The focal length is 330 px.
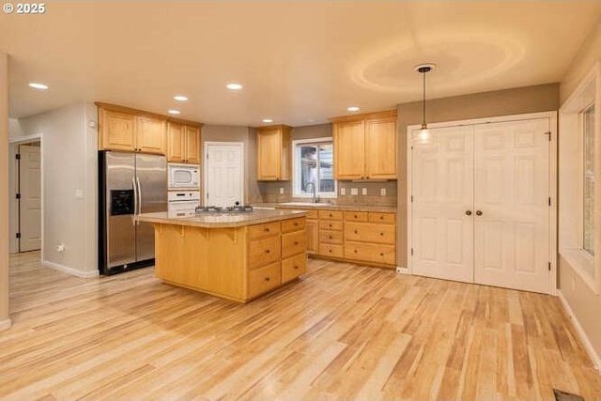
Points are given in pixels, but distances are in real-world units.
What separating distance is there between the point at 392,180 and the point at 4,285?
4.89 metres

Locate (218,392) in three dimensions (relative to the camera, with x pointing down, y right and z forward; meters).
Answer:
(1.15, -0.49, 1.97)

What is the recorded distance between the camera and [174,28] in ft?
7.85

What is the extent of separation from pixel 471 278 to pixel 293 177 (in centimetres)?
356

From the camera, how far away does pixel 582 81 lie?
8.63 ft

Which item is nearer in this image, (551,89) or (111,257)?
(551,89)

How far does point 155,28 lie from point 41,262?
15.7ft

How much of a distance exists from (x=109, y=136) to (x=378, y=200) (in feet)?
13.7

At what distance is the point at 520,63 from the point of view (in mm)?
3051

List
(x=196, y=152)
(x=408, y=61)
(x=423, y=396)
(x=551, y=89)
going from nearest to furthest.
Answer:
(x=423, y=396) → (x=408, y=61) → (x=551, y=89) → (x=196, y=152)

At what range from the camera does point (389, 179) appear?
5211 mm

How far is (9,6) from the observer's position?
6.99 feet

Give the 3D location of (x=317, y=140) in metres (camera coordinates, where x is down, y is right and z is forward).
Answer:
(-1.13, 0.33, 6.12)

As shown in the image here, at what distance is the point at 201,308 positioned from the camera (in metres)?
3.31

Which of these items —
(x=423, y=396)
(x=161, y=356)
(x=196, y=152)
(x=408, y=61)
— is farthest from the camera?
(x=196, y=152)

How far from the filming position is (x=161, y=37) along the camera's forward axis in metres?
2.52

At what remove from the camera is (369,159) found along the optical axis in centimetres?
514

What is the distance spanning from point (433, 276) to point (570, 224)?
1618 mm

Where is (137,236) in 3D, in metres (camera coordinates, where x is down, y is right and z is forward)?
(0.53, -2.43, 4.88)

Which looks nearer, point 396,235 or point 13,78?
point 13,78

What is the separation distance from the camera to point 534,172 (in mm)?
3740

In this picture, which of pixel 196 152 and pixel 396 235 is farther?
pixel 196 152

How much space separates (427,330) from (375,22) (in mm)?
2502
